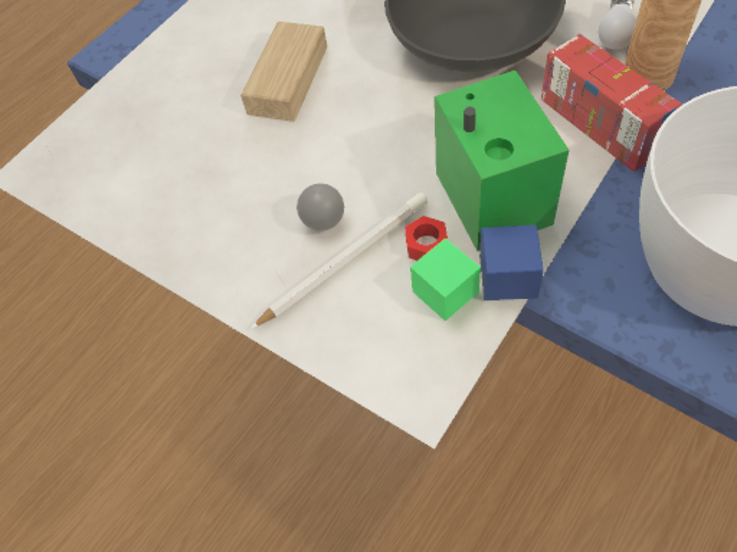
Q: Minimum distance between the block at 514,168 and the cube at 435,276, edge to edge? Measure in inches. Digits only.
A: 0.8
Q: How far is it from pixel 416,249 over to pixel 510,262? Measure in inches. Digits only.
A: 2.4
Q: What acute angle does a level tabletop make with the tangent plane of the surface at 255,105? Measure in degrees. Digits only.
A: 90
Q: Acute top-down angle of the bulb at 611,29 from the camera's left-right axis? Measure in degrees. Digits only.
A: 74
